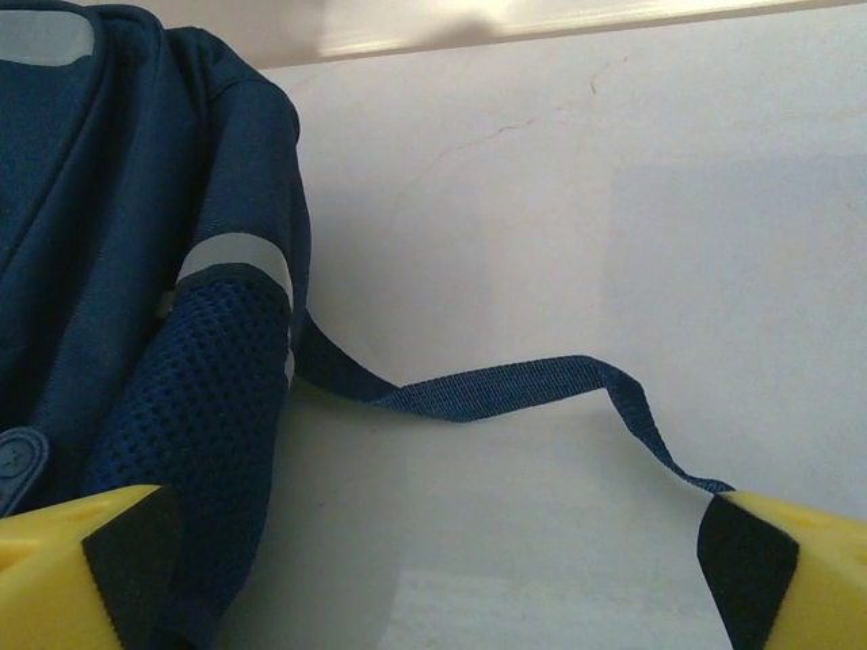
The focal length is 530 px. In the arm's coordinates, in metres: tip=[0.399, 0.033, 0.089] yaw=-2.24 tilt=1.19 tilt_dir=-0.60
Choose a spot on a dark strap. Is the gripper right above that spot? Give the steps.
Dark strap: pixel (482, 393)
Going straight down, the gripper lands at: (482, 618)
Error right in the image ≈ 0.006 m
Error up in the image ≈ 0.067 m
Image right, in the arm's axes = (cos(yaw), sin(yaw)) = (cos(-2.24), sin(-2.24)) = (-0.620, -0.784)
Image up, in the arm's axes = (-sin(yaw), cos(yaw)) = (0.784, -0.620)
Move = error right × image right + error up × image up = 0.006 × (-0.620, -0.784) + 0.067 × (0.784, -0.620) = (0.049, -0.046) m
New position = tip + move = (0.399, 0.033) + (0.049, -0.046) = (0.448, -0.013) m
Distance to move = √(0.049² + (-0.046)²) = 0.067 m
Lined up (within 0.02 m)? 0.067 ≥ 0.02, so no
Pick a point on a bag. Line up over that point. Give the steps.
Bag: pixel (203, 141)
Going straight down, the gripper lands at: (482, 618)
Error right in the image ≈ -0.077 m
Error up in the image ≈ 0.124 m
Image right, in the arm's axes = (cos(yaw), sin(yaw)) = (cos(-2.24), sin(-2.24)) = (-0.620, -0.784)
Image up, in the arm's axes = (-sin(yaw), cos(yaw)) = (0.784, -0.620)
Move = error right × image right + error up × image up = -0.077 × (-0.620, -0.784) + 0.124 × (0.784, -0.620) = (0.145, -0.017) m
New position = tip + move = (0.399, 0.033) + (0.145, -0.017) = (0.544, 0.016) m
Distance to move = √(0.145² + (-0.017)²) = 0.146 m
Lined up before moving (within 0.02 m)? 0.146 ≥ 0.02, so no
